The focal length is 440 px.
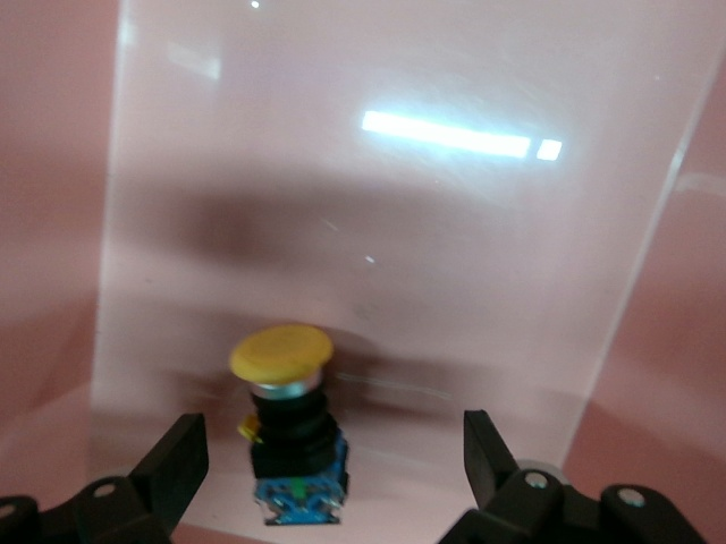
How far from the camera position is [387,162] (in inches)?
6.78

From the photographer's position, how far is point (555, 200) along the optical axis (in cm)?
17.1

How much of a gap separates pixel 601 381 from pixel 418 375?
7.6cm

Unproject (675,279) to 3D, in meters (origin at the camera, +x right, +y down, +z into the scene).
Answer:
(0.109, 0.002, 0.153)

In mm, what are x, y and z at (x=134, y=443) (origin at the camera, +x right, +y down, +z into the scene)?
(-111, 81, 208)

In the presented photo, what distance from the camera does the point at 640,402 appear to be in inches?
6.20

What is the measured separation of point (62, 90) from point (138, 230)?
0.189ft

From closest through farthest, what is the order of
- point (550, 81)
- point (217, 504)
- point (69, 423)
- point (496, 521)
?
point (496, 521), point (550, 81), point (69, 423), point (217, 504)

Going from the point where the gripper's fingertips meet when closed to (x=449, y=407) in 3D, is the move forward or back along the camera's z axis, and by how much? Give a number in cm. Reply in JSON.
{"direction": "forward", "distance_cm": 3.0}

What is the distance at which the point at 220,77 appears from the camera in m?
0.169

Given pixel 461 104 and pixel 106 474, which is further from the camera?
pixel 106 474

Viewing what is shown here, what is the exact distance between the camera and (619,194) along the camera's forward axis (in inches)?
6.64

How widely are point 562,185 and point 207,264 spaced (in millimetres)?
148

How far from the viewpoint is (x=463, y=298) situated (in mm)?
182

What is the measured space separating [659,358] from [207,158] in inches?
7.29

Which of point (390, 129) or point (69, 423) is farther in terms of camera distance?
point (69, 423)

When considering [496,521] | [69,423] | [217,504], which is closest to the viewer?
[496,521]

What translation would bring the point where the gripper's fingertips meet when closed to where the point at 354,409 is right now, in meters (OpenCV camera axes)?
(0.006, 0.002, 0.035)

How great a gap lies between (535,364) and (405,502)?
9.1 centimetres

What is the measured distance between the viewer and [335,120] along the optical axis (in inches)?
6.69

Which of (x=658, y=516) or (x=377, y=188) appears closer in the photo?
(x=658, y=516)

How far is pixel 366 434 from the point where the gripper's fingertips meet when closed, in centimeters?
4.1

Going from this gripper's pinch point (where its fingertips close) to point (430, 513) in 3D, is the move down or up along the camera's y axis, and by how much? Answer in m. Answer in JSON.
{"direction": "down", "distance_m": 0.055}

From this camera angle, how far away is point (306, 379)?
166 mm

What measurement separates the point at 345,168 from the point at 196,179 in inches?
2.40

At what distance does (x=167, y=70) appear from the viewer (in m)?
0.169

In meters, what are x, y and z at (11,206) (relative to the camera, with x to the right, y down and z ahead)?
(-0.115, -0.022, 0.141)
